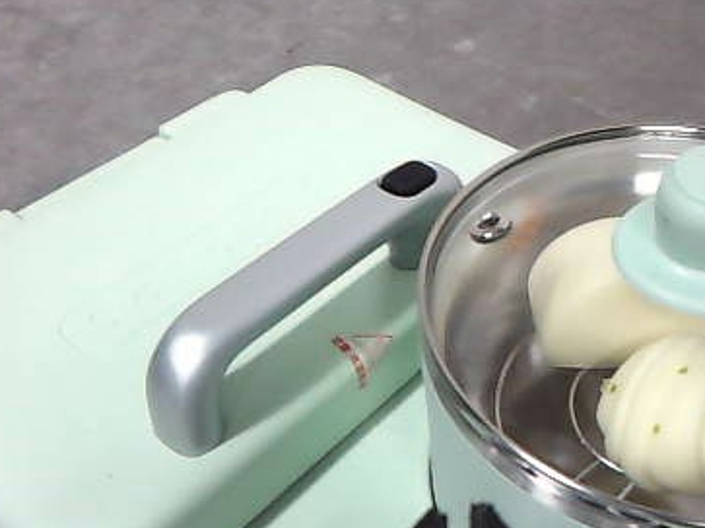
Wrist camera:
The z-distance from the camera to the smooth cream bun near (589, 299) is 0.277 m.
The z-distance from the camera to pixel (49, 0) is 0.722 m.
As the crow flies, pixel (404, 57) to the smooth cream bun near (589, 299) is 0.392 m.
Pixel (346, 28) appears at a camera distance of 0.667 m.
